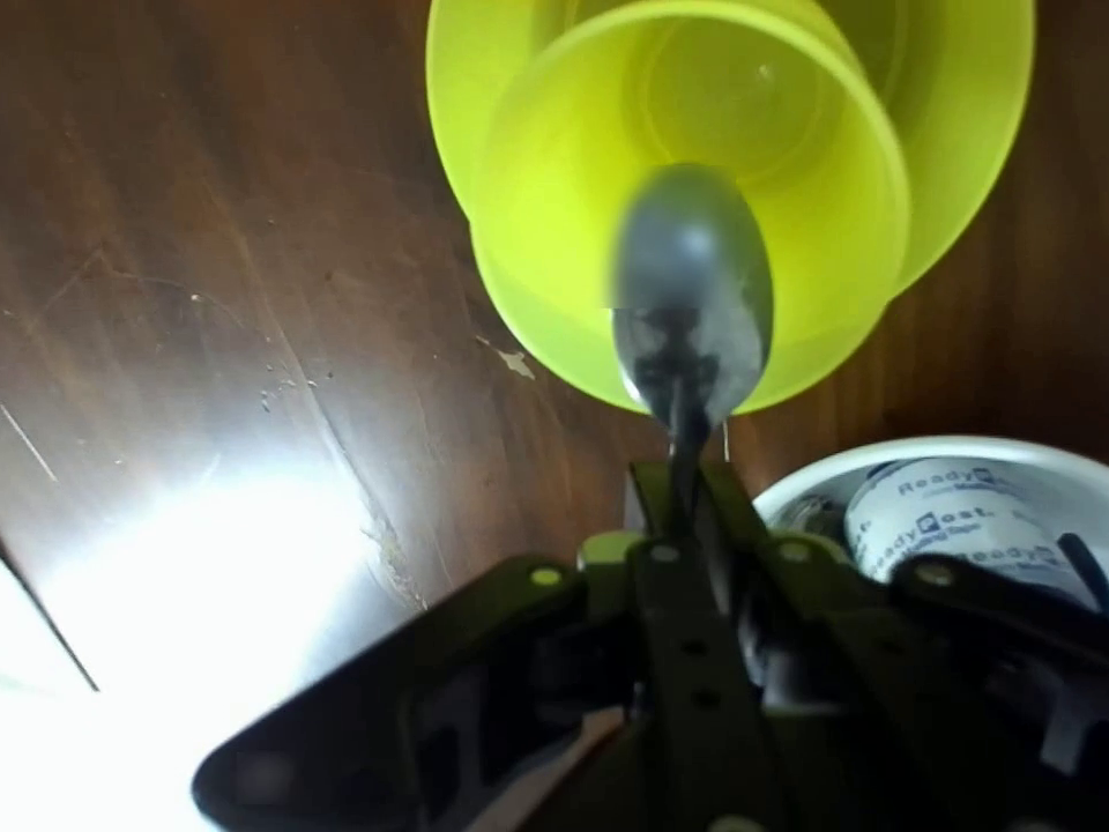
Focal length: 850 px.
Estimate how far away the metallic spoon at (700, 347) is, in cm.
15.0
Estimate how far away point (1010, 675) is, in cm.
11.0
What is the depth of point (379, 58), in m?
0.243
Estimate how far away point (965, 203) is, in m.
0.187
